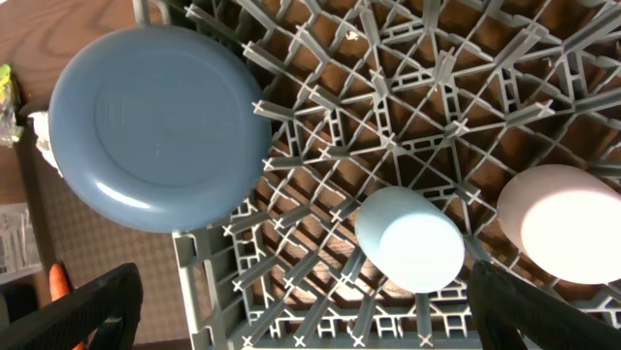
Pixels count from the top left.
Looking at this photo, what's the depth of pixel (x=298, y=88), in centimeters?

35.5 cm

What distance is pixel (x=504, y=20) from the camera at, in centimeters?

28.7 cm

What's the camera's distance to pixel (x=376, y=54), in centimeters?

31.9 cm

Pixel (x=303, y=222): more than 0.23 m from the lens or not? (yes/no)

Yes

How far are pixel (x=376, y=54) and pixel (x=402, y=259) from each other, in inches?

8.2 in

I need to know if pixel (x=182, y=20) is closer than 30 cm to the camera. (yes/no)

No

